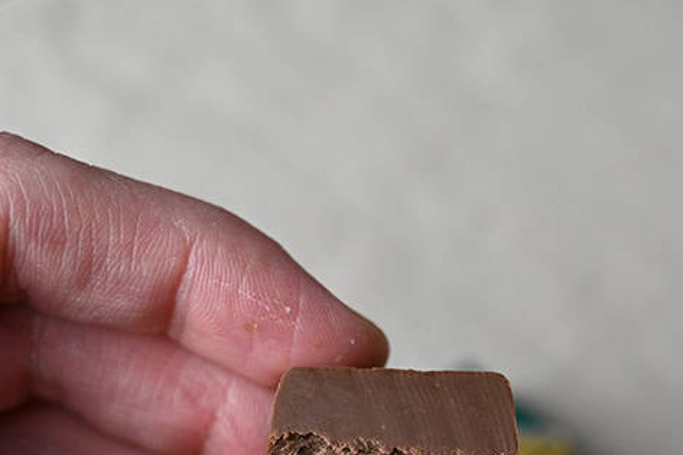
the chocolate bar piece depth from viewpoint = 21.3 cm
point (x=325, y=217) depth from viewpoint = 31.2 cm
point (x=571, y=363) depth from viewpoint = 29.5 cm
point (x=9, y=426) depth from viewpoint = 26.0 cm
